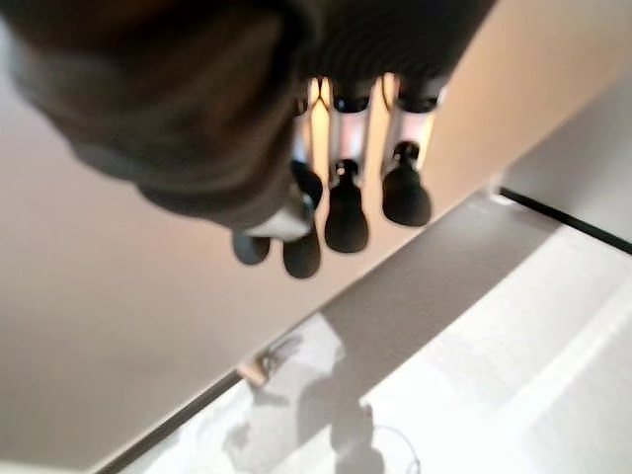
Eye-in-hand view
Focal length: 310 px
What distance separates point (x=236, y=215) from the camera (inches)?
3.7 in

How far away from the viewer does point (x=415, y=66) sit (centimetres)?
7.2 cm

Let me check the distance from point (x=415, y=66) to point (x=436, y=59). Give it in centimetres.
0.5 cm

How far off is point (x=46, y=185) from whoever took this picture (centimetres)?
21.8 cm

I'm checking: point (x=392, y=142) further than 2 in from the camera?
yes

